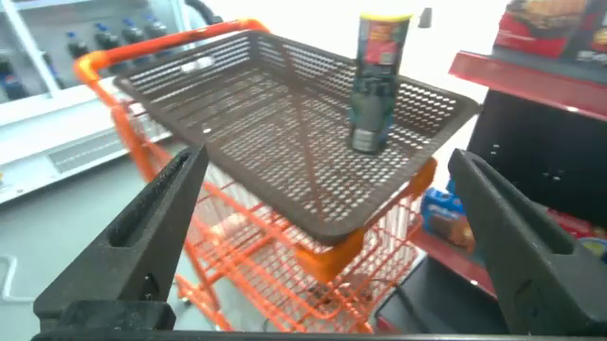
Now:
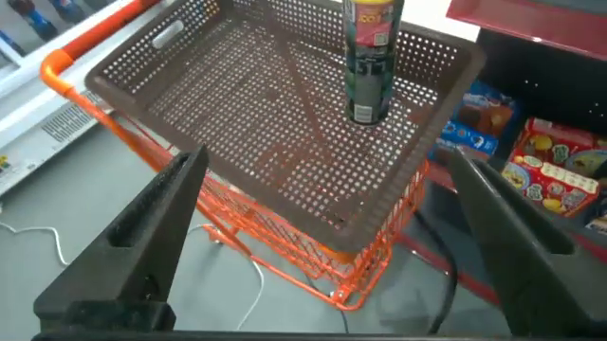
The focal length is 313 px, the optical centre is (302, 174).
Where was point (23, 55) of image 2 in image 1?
[61, 88]
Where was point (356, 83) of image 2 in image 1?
[360, 105]
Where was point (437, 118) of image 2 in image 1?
[433, 143]
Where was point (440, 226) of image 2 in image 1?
[432, 322]
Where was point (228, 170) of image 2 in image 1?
[223, 156]
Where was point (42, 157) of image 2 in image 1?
[34, 184]
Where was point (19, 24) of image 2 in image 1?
[69, 67]
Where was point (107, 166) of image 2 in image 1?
[97, 204]
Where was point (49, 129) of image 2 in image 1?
[55, 158]
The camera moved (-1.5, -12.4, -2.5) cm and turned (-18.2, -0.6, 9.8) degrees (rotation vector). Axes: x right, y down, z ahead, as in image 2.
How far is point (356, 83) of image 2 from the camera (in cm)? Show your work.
Match in image 1: (360, 105)
Lens distortion: small
Corrected for the turn = (360, 105) rotated by (18.2, 0.6, -9.8) degrees = (348, -22)
Disparity in y = -22 - 83 = -105 px
Pixels from centre = -22 - 174 = -196 px
Depth = (focal length × move down - pixels from centre × move ahead) / disparity = (313 × (-12.4) - (-196) × (-2.5)) / (-105) = (-3881.2 - 490) / (-105) = -4371.2 / (-105) = 41.6 cm
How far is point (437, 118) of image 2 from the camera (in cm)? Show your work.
Match in image 1: (433, 143)
Lens distortion: small
Corrected for the turn = (433, 143) rotated by (18.2, 0.6, -9.8) degrees = (433, 10)
Disparity in y = 10 - 118 = -108 px
Pixels from centre = 10 - 174 = -164 px
Depth = (focal length × move down - pixels from centre × move ahead) / disparity = (313 × (-12.4) - (-164) × (-2.5)) / (-108) = (-3881.2 - 410) / (-108) = -4291.2 / (-108) = 39.7 cm
